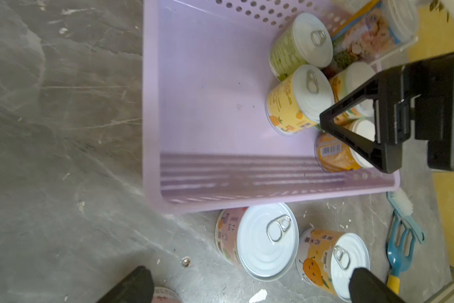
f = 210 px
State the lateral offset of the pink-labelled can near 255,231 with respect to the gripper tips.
8 mm right.
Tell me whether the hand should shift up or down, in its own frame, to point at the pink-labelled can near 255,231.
Down.
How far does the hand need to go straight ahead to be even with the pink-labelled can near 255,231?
Approximately 95 mm.
